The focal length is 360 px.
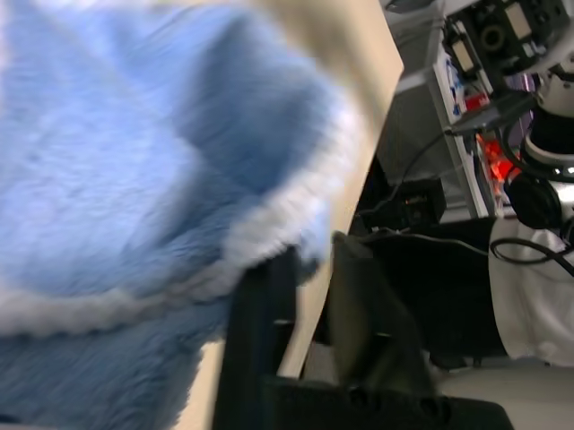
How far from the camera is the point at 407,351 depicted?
0.077 meters

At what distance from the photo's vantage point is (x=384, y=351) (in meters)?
0.081

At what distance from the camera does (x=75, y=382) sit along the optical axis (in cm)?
11.9

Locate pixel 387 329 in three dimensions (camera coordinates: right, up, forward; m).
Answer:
(0.023, -0.026, 0.082)

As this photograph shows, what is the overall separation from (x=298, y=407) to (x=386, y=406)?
0.015 metres

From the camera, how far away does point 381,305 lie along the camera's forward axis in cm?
8.8

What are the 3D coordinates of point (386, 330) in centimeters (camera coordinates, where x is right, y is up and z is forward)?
(2.3, -2.6, 8.2)

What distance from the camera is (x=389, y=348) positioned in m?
0.080

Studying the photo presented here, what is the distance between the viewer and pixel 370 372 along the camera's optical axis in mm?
82

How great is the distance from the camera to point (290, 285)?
0.093 metres

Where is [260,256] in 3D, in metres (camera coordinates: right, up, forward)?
(-0.008, -0.011, 0.102)

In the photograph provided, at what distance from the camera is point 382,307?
3.44 inches

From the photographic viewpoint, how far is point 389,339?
8.0 cm
